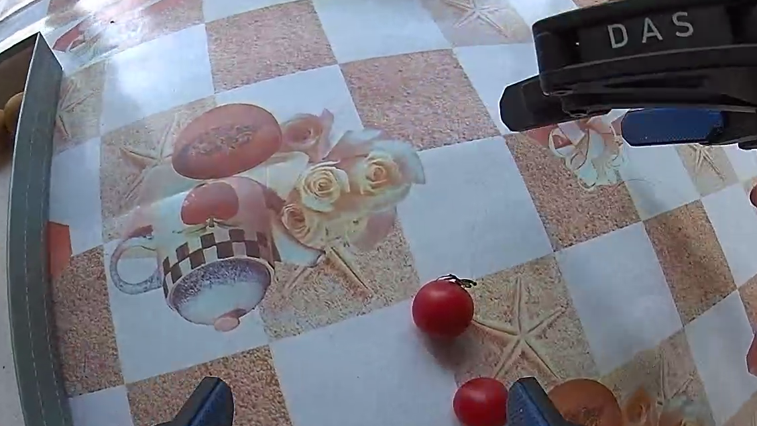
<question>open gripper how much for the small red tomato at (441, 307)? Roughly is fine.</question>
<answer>~2 centimetres.</answer>
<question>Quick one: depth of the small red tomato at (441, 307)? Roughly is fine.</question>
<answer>~15 centimetres.</answer>
